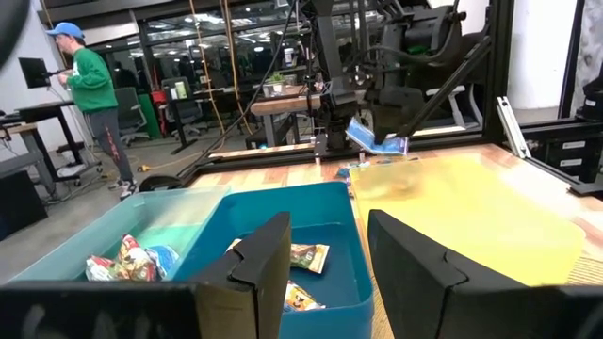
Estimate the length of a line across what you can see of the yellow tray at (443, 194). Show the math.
Real size ≈ 30.7 cm
Opposite edges: (357, 168), (580, 250)
Size in pixels = √((580 - 357)² + (250 - 168)²) = 238 px
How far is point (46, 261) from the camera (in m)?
0.373
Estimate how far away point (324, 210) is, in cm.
47.4
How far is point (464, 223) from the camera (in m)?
0.425
